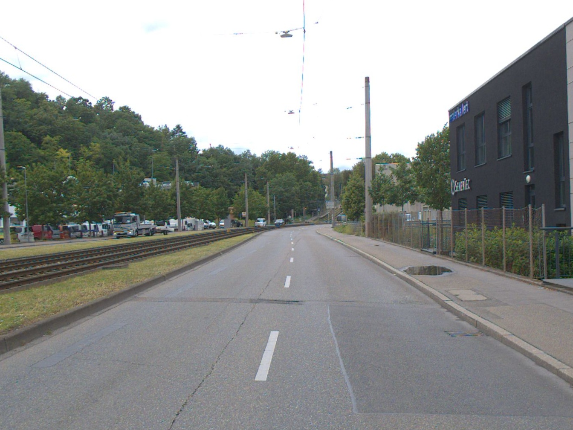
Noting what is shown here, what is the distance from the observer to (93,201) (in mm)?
78726

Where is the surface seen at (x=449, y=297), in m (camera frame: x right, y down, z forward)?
(3.11, 1.51, 13.10)

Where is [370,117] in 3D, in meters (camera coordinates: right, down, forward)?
(6.86, -7.59, 56.30)

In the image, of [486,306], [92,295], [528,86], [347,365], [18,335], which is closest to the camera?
[347,365]

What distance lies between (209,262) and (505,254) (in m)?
10.1

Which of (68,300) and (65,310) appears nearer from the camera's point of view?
(65,310)

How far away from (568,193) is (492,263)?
426cm

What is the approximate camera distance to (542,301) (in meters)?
11.8

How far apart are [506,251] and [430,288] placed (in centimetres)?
722

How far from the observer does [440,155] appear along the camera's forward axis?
55998mm

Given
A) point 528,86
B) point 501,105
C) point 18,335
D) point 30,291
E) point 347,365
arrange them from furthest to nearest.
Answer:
point 501,105
point 528,86
point 30,291
point 18,335
point 347,365

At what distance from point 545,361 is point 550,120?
1852 centimetres

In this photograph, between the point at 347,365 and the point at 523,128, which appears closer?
the point at 347,365

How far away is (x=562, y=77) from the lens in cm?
2305

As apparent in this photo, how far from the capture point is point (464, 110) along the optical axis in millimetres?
36255

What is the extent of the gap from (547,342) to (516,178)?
21.1m

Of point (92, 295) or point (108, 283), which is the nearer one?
point (92, 295)

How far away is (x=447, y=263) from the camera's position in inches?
858

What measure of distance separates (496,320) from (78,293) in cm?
793

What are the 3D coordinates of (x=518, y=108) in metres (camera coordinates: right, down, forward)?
(9.43, -4.10, 27.82)

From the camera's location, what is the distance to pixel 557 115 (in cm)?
2361

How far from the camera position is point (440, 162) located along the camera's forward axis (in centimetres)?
5626

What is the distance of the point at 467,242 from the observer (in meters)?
21.1
